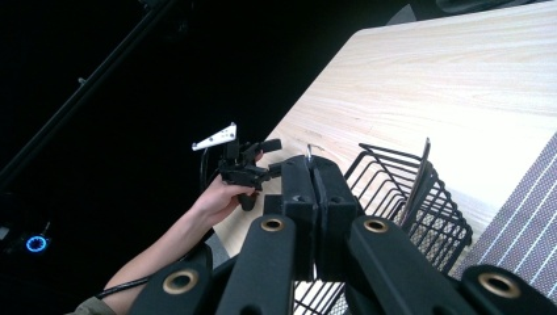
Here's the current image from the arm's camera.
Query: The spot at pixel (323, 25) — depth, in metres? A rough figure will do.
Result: The spot at pixel (323, 25) sits about 1.33 m away.
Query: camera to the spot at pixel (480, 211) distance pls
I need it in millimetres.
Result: Approximately 301 mm.
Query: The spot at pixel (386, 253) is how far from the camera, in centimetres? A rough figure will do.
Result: About 6 cm.
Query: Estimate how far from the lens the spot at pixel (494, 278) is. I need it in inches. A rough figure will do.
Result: Around 2 in.
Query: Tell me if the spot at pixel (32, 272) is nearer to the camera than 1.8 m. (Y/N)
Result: Y.
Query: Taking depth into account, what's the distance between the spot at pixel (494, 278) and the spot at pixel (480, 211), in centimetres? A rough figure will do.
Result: Somewhere around 30 cm.
